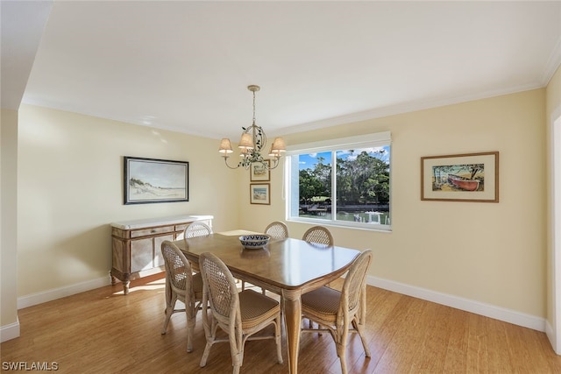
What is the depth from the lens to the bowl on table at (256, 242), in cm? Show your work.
Opposite edges: (239, 241), (270, 240)
Physical size across the line of sight ~ 31.4 cm
Size in the image = sqrt((270 - 239)**2 + (241 - 240)**2) = 31 px
Focal length ~ 240 px
Depth = focal length * physical size / size in the image = 240 * 31.4 / 31 = 243.1 cm
